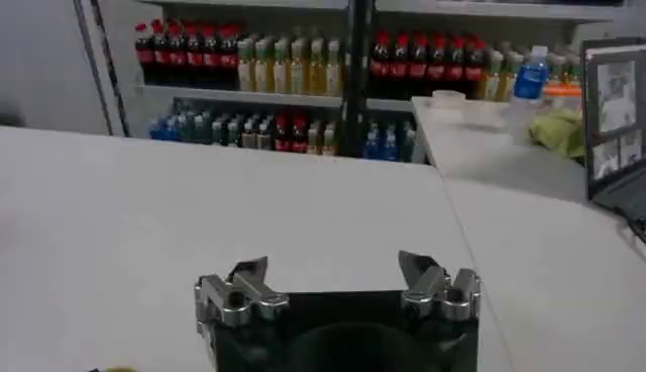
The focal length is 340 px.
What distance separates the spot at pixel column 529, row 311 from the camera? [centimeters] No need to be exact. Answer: It's 35 cm away.
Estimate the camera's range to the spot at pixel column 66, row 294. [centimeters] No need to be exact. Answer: Maybe 34 cm.
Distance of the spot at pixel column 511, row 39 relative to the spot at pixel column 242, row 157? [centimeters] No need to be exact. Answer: About 142 cm, straight-line.
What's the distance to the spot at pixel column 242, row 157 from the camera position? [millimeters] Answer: Somewhere near 655 mm.
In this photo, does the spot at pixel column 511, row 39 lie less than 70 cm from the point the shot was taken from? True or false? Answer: false
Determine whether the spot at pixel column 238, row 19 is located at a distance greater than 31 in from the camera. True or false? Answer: true
